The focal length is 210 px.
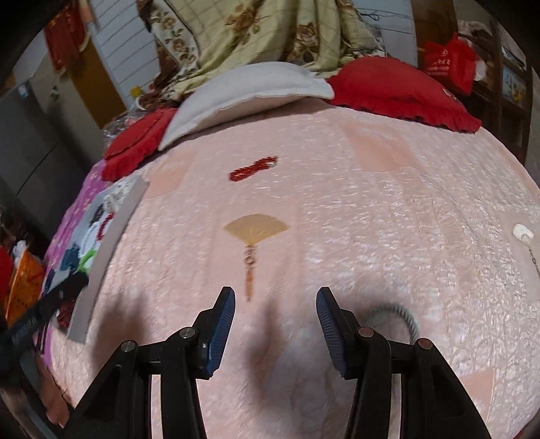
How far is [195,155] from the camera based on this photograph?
38.0 cm

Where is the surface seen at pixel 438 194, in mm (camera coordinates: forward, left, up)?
(192, -206, 56)

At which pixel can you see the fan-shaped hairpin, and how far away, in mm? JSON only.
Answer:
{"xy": [255, 230], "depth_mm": 229}

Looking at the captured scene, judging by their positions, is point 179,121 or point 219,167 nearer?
point 219,167

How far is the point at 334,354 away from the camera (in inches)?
3.00

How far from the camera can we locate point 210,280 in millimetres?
206

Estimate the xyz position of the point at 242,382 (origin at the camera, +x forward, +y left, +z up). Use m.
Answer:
(0.141, 0.024, -0.118)

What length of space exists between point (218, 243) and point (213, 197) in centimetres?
8.5

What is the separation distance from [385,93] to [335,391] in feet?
1.64

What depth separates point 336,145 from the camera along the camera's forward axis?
286 mm

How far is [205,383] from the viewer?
145 mm

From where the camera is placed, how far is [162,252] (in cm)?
24.7

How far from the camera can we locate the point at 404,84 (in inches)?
11.05

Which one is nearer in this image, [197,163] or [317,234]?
[317,234]

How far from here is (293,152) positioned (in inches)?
11.74

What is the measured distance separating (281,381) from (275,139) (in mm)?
350

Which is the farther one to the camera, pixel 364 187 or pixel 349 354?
pixel 364 187
